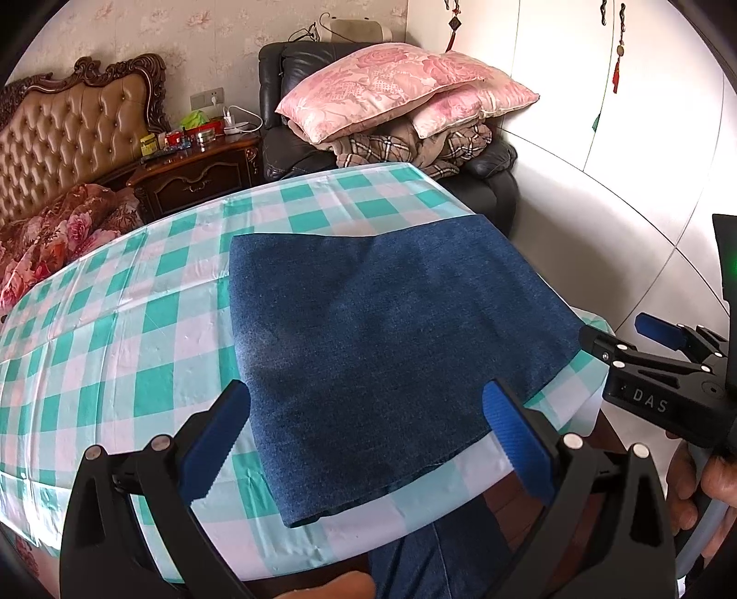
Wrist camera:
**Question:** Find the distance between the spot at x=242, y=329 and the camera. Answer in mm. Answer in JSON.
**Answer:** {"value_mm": 220}

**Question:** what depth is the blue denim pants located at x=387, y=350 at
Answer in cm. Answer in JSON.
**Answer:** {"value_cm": 21.6}

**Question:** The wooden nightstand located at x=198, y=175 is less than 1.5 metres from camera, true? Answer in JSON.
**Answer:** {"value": true}

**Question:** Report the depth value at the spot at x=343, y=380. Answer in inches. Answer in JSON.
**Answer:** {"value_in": 7.7}

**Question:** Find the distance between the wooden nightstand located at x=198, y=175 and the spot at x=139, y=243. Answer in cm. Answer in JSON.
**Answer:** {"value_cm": 62.3}

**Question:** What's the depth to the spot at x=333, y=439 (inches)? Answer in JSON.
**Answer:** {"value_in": 6.4}

